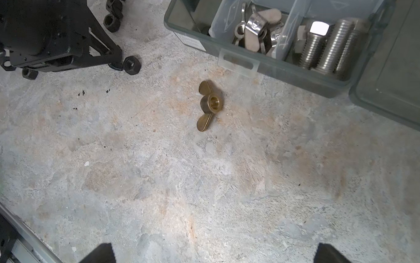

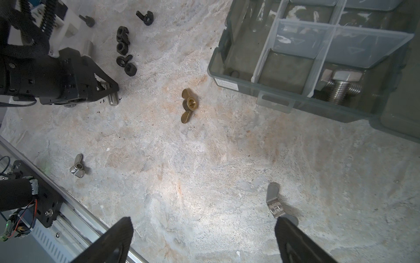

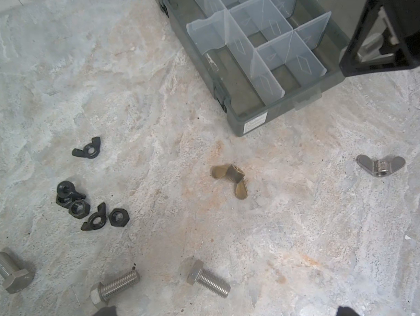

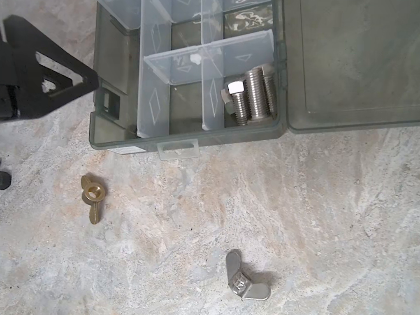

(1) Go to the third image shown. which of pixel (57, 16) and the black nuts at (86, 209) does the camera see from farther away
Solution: Pixel (57, 16)
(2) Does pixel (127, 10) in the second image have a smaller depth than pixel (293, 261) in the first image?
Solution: No
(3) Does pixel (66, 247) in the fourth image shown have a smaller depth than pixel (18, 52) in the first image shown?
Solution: No
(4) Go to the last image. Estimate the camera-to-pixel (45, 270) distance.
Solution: Approximately 35.2cm
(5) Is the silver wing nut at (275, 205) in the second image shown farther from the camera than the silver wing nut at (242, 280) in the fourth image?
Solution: No
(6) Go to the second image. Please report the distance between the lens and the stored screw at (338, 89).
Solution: Approximately 17.6cm
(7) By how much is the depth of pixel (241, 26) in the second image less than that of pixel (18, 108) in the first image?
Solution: 13.2cm
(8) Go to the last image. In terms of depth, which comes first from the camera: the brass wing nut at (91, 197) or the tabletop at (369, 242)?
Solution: The tabletop
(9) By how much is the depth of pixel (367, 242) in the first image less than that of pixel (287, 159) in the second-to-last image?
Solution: 12.6cm
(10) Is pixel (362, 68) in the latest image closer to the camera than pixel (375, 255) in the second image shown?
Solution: No
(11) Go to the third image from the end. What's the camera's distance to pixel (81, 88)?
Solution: Approximately 23.5cm
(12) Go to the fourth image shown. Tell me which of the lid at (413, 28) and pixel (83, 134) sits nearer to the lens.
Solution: The lid at (413, 28)
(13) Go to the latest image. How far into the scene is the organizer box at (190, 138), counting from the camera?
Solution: Approximately 26.1cm
